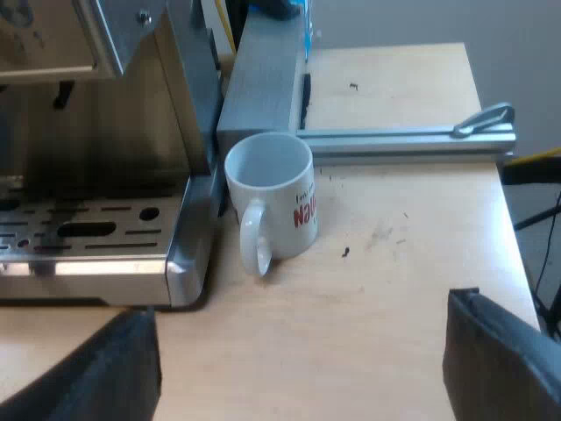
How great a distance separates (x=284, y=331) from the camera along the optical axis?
466mm

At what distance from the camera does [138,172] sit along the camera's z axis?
54.7cm

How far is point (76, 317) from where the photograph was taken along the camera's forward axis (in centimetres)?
49.9

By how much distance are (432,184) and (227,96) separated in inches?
9.56

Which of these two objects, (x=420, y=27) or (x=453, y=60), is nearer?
(x=453, y=60)

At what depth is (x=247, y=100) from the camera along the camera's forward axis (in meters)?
0.58

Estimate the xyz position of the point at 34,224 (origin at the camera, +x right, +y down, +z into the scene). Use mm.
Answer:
(-240, 4, 512)

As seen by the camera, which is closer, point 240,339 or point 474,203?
point 240,339

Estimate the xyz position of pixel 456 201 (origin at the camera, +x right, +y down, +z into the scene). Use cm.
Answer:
(17.3, -2.0, 55.5)

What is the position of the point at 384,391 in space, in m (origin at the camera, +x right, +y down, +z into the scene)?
(0.075, 0.133, 0.418)

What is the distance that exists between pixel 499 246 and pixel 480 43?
3.802 feet

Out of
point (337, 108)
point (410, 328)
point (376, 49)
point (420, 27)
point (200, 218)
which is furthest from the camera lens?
point (420, 27)

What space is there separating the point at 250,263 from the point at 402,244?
0.514 ft

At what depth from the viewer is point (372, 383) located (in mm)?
424

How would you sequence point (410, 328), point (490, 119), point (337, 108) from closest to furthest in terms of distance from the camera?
point (410, 328)
point (490, 119)
point (337, 108)

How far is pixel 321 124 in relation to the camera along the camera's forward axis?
678mm

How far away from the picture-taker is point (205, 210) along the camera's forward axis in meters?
0.51

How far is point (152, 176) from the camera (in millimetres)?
540

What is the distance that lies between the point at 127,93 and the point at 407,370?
338 millimetres

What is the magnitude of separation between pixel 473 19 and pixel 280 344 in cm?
128.3

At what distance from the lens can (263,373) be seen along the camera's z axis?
17.33 inches

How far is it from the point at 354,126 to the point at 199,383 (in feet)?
1.22

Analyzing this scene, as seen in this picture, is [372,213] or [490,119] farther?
[490,119]
